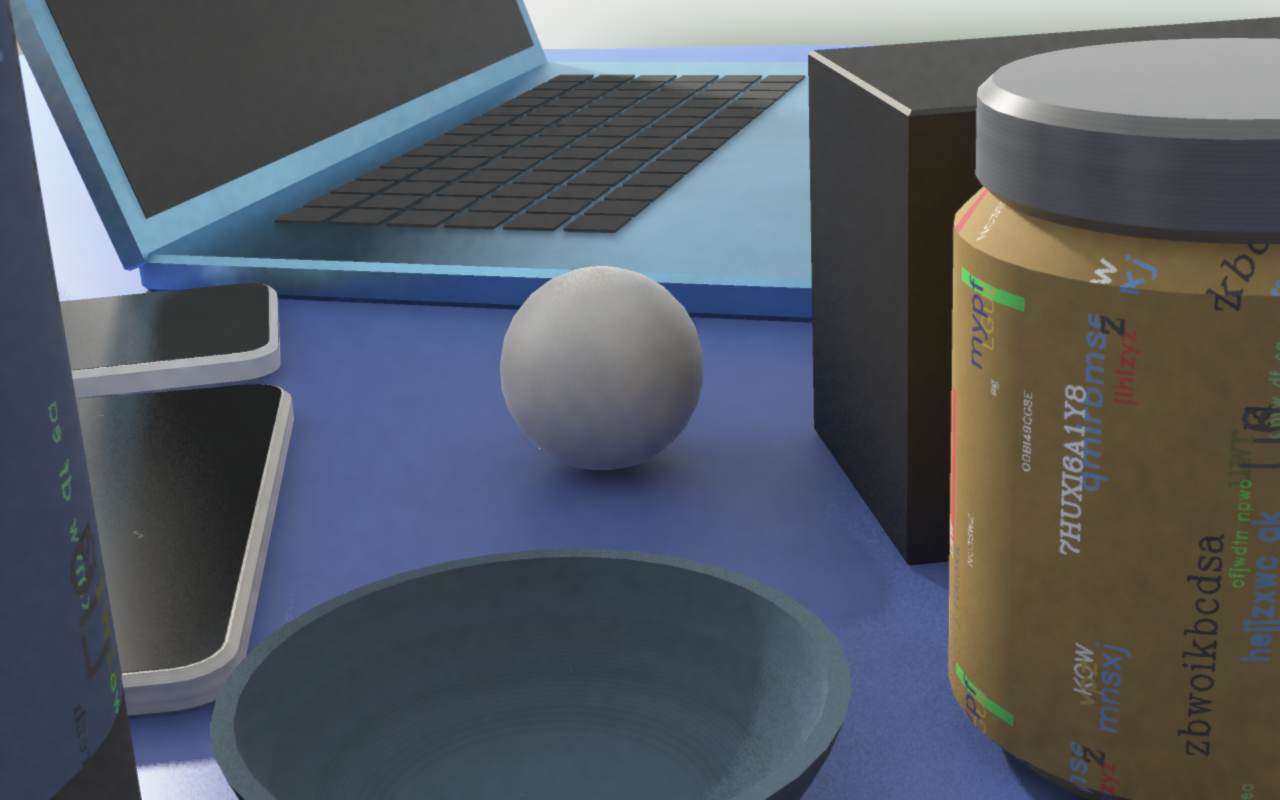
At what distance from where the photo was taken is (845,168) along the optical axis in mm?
336

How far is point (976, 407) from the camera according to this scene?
9.45 inches

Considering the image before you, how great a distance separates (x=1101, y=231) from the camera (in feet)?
0.72

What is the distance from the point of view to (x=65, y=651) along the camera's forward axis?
18.6 centimetres

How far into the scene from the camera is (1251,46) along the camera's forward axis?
0.25 meters

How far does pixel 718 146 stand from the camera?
0.62 metres

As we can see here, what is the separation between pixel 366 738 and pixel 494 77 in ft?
1.79

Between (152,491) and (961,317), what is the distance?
180 millimetres

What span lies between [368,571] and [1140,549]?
0.16 metres

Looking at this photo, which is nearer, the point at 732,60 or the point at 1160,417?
the point at 1160,417

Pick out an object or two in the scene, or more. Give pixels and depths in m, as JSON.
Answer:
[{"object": "laptop", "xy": [422, 154], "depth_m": 0.628}]

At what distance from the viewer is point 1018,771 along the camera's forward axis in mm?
254

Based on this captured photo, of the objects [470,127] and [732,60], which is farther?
[732,60]

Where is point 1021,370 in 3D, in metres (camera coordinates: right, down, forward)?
(0.049, -0.004, 0.228)

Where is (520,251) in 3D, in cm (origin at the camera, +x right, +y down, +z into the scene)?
(-3.4, -4.2, 49.7)

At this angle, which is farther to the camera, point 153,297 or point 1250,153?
point 153,297

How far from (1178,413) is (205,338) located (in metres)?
0.29

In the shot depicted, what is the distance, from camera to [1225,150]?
0.674ft
